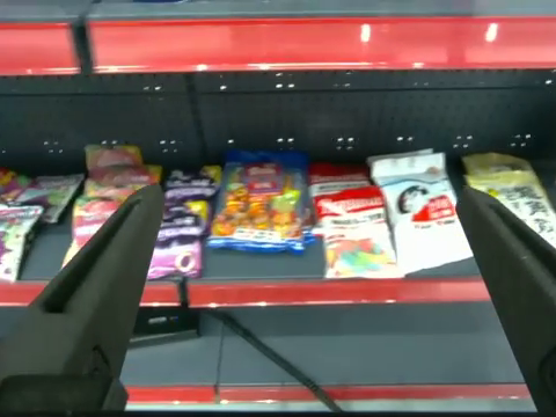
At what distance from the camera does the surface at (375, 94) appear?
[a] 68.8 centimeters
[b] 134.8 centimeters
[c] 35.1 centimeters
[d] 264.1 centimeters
[a]
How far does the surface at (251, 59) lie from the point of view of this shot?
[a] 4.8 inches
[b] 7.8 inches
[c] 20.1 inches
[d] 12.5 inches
[d]
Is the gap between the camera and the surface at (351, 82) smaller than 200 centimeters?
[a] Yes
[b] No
[a]
